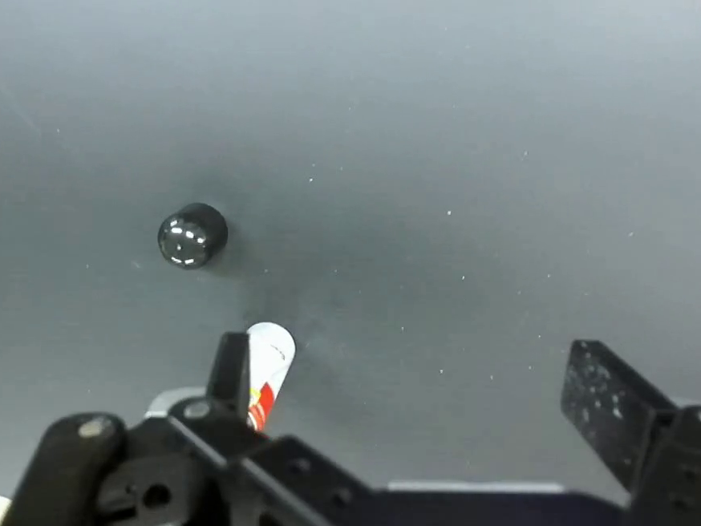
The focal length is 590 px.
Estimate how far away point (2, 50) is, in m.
0.53
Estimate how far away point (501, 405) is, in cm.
55.9
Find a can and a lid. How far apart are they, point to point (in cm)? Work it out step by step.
Can: at (271, 354), depth ≈ 52.4 cm
Lid: at (192, 236), depth ≈ 50.4 cm
Difference in the image plane ≈ 12.3 cm
Depth difference = 52.4 - 50.4 = 2.0 cm
Total distance = √(difference in the image plane² + depth difference²) = √(12.3² + 2.0²) = 12.5 cm
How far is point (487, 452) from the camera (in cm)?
58.2
